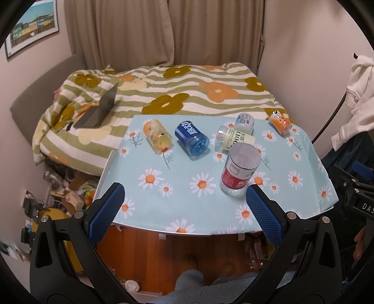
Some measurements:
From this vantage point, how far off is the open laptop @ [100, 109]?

73 cm.

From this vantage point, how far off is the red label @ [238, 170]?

25 cm.

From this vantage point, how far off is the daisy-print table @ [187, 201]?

32 cm.

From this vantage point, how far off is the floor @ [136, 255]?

76 cm.

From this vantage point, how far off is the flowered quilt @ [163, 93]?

101 cm.

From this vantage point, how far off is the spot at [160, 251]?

79 cm.

